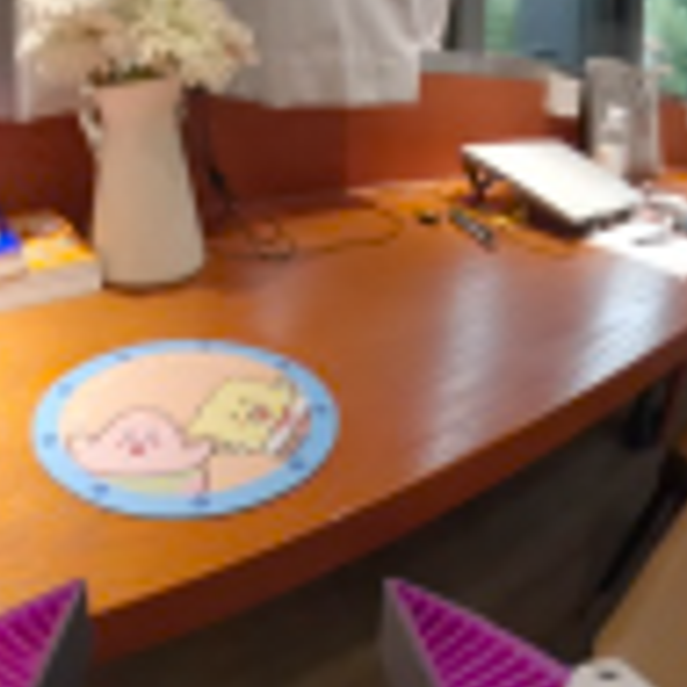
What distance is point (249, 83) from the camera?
73.6 cm

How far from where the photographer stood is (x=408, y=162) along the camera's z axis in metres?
1.097

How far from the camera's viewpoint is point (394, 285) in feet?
2.257

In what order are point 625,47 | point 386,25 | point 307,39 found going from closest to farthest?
1. point 307,39
2. point 386,25
3. point 625,47

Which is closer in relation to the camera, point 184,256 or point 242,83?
point 184,256

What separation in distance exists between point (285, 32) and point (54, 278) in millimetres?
399

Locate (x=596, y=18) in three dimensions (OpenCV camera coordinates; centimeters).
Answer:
(74.0, -87.6, 147.3)

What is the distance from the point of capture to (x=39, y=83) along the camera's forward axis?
595mm

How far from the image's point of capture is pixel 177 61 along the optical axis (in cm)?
51.0

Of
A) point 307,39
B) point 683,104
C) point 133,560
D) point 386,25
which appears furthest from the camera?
point 683,104

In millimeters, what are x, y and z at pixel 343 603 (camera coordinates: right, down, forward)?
(16, 540, 1246)

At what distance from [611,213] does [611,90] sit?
49.0 centimetres

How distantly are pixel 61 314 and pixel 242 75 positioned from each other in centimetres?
38.2

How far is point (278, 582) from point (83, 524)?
0.122m

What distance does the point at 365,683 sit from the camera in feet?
3.537

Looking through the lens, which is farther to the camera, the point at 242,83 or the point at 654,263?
the point at 654,263

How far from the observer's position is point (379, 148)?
3.437ft

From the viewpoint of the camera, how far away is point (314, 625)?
3.906 ft

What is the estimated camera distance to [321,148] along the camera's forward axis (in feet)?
3.215

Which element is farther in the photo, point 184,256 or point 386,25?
point 386,25

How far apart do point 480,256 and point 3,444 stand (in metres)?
0.609

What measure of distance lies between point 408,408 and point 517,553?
1.052m

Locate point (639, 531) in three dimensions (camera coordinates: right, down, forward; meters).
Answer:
(0.562, 0.336, 1.038)
